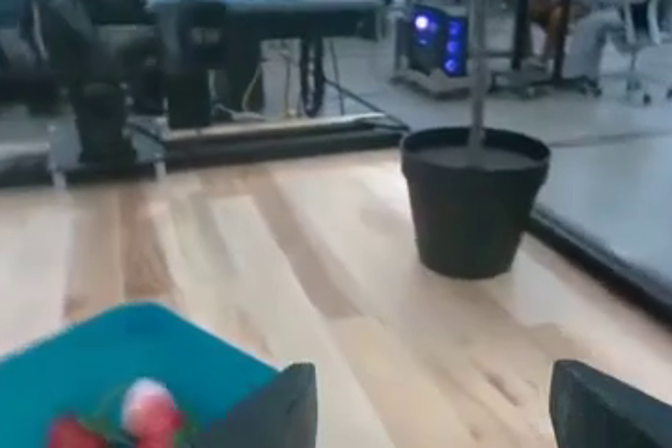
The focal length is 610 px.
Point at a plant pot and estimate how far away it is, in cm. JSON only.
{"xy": [473, 198], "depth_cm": 46.6}
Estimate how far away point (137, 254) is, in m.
0.52
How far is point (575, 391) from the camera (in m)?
0.09
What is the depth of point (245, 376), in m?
0.31
